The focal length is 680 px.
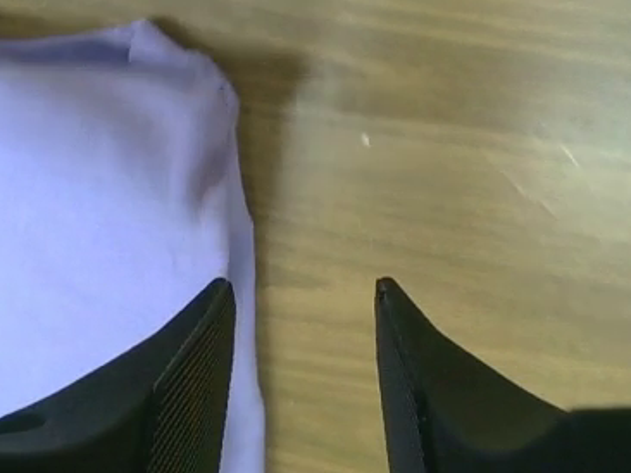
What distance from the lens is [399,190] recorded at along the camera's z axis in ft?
0.645

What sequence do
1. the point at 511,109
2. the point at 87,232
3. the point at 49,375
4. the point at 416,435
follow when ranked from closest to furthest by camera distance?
the point at 416,435, the point at 511,109, the point at 87,232, the point at 49,375

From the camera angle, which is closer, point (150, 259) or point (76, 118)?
point (76, 118)

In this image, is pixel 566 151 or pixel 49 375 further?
pixel 49 375

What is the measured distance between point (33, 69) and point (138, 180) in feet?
0.135

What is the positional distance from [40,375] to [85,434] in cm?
18.3

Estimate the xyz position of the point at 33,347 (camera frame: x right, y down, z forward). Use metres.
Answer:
(-0.095, 0.037, 0.231)

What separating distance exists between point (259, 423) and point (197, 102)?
12.4cm

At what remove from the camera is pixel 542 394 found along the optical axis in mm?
225

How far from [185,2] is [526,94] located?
9.4cm

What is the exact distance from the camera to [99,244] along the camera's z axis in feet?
0.657

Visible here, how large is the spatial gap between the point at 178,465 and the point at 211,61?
0.119m

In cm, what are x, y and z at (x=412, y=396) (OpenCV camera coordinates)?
(1.2, 2.0, 8.5)

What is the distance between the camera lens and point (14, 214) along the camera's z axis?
0.199 metres

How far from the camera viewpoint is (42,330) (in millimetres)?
226

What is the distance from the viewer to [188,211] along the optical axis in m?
0.186

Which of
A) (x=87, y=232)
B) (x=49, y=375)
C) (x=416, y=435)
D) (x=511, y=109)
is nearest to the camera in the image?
(x=416, y=435)

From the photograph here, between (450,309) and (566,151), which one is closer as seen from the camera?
(566,151)

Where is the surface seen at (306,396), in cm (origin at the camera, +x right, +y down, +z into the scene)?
(-0.3, 5.8, 25.0)

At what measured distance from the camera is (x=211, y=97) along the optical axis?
178 millimetres

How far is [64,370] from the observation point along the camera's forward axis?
233 mm

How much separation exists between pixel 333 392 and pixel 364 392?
0.037ft

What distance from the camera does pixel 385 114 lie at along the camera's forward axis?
0.185 metres
